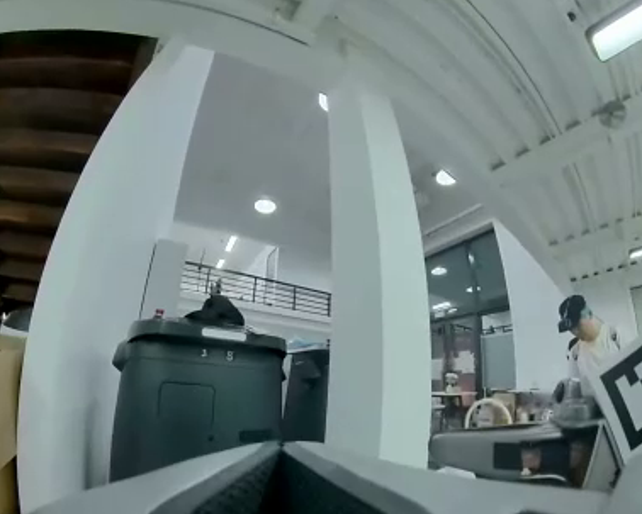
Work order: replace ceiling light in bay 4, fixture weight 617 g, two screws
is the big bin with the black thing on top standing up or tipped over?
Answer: upright
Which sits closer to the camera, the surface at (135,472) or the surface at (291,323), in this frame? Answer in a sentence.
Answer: Of the surface at (135,472) and the surface at (291,323), nearest the camera position is the surface at (135,472).
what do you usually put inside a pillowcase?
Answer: a pillow
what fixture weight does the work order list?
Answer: 617 g
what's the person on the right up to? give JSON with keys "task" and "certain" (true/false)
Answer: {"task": "looking down at something in front of them, exact job unclear", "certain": false}
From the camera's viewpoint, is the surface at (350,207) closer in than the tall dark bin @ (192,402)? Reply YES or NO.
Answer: NO
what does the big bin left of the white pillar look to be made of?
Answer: dark plastic
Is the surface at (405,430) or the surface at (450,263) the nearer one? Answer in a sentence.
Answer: In the comparison between the surface at (405,430) and the surface at (450,263), the closer to the camera is the surface at (405,430).
